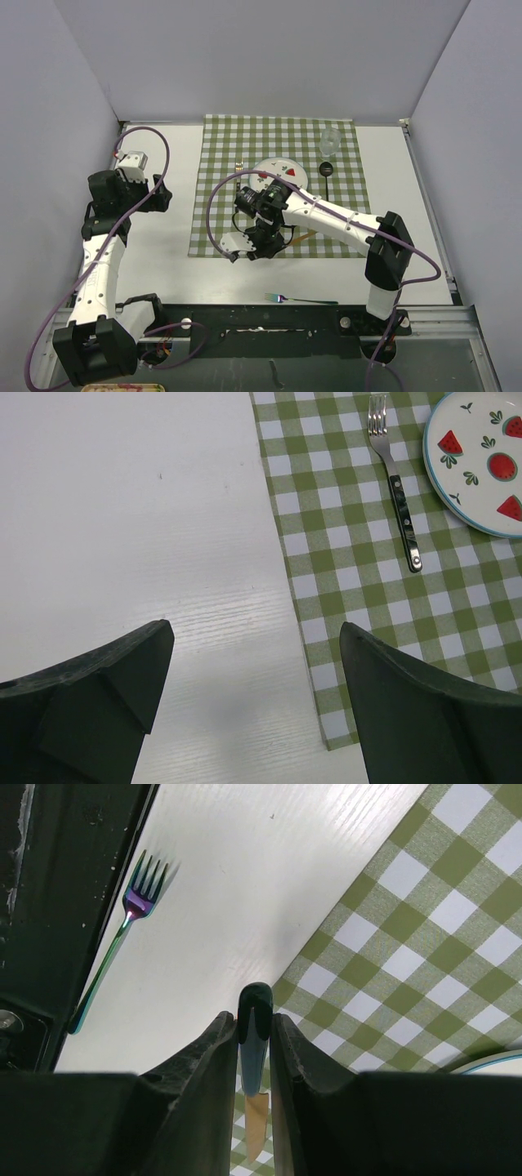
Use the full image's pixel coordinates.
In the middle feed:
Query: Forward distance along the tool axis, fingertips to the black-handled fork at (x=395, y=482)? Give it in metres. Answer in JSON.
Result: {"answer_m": 0.251}
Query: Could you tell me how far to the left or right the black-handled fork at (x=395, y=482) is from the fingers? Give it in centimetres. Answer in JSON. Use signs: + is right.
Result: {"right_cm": 15.4}
